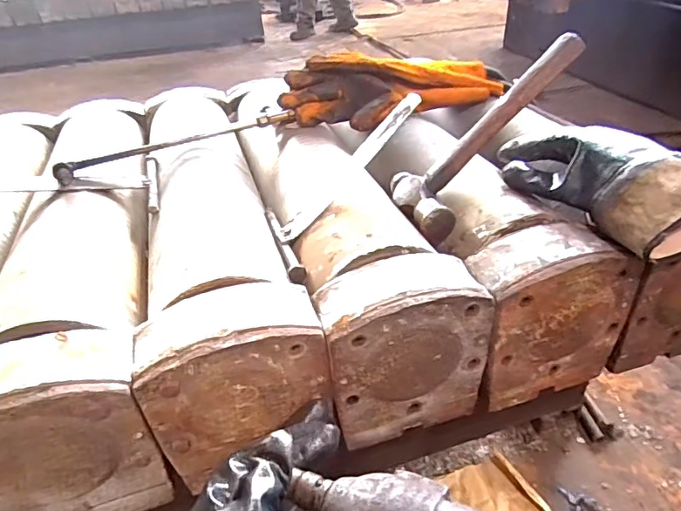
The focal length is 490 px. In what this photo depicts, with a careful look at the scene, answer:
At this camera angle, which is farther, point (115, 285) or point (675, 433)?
point (675, 433)

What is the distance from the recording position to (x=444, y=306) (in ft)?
1.431

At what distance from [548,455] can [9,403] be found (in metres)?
0.924

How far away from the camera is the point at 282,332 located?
1.348 ft

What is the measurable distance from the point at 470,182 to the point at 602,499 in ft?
2.214

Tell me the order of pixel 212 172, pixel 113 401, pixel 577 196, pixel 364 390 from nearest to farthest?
pixel 113 401
pixel 364 390
pixel 577 196
pixel 212 172

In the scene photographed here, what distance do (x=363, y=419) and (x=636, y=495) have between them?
2.325ft

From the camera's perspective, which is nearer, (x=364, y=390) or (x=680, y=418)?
(x=364, y=390)

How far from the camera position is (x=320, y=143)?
2.457 feet

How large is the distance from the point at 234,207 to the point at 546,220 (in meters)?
0.367

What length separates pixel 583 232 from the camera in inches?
19.83

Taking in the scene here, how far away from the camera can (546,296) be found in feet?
1.509

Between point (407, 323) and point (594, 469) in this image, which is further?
point (594, 469)

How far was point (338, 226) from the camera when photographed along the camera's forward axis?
1.711 feet

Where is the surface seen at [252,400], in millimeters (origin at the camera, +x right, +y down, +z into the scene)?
(-77, 127, 433)

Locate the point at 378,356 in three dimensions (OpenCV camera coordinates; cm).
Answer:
(3.4, 8.9, 43.8)

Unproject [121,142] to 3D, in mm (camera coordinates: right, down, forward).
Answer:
(-384, -198, 866)

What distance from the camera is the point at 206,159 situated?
688mm

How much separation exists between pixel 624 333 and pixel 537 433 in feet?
1.764

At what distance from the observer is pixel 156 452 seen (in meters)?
0.435

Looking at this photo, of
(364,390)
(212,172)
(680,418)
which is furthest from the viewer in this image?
(680,418)

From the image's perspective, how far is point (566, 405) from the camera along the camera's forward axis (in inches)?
39.76

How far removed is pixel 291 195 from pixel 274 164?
9.9 cm
